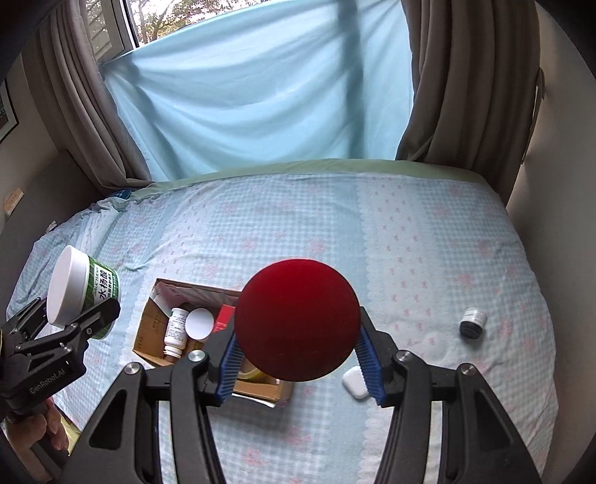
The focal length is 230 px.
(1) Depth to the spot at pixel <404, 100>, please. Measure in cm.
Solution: Depth: 65.1 cm.
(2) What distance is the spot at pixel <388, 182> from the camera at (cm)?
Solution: That's 59.7 cm.
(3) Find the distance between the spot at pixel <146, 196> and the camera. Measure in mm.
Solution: Roughly 790 mm from the viewpoint.
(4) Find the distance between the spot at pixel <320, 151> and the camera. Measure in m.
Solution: Close to 0.908 m.
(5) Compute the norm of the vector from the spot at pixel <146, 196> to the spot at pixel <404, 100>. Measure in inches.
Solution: 43.5 in or so.
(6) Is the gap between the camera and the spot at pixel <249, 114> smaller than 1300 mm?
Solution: Yes.
